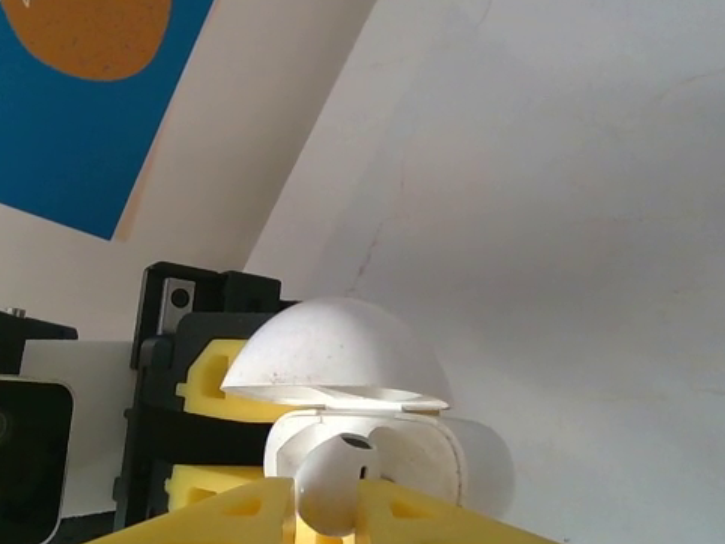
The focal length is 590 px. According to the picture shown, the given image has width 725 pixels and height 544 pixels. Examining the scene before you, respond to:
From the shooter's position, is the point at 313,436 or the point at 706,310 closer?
the point at 313,436

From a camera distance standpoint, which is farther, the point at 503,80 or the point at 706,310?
the point at 503,80

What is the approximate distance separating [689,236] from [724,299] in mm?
34

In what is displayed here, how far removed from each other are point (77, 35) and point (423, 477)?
22.97 inches

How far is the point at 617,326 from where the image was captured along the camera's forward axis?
11.24 inches

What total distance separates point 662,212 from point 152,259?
52.6 cm

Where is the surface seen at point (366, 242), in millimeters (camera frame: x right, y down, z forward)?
(2, -23, 470)

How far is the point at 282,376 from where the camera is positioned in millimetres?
95

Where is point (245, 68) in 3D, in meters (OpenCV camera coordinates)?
(-0.124, -0.216, 0.626)

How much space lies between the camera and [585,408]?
28.3cm

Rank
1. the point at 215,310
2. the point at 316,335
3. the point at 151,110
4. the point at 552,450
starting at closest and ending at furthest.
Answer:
the point at 316,335
the point at 215,310
the point at 552,450
the point at 151,110

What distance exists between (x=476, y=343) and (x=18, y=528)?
0.863ft

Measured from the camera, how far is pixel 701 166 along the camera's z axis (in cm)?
28.0

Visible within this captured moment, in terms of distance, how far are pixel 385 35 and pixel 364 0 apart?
0.441 ft

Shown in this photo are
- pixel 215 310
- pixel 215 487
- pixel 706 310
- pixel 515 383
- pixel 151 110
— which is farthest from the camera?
pixel 151 110

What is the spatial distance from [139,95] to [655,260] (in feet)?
1.649

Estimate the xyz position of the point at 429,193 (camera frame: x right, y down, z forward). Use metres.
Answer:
(0.047, -0.056, 0.427)

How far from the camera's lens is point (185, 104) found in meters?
0.611

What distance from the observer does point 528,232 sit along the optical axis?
1.133 feet

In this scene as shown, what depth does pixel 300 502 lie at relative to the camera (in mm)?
88

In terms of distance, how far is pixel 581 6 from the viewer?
0.371 meters

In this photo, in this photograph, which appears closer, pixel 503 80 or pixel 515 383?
pixel 515 383

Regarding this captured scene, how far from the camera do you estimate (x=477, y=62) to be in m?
0.432
